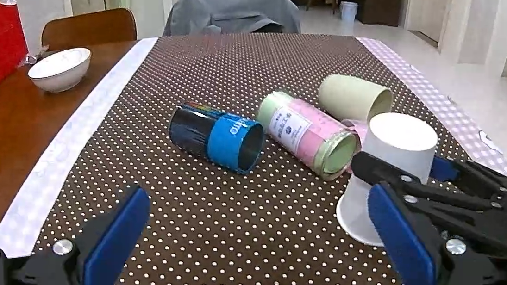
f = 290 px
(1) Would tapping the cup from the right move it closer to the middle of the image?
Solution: yes
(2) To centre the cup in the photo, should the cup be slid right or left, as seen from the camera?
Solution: left
